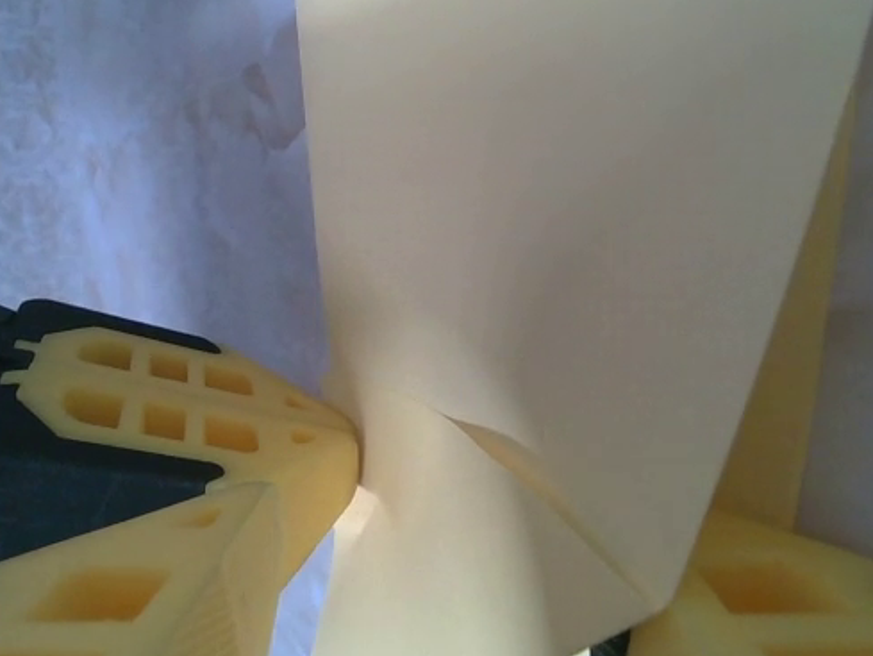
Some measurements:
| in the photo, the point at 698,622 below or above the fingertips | below |
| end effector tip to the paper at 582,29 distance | 7 cm |
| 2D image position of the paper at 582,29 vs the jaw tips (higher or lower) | higher |
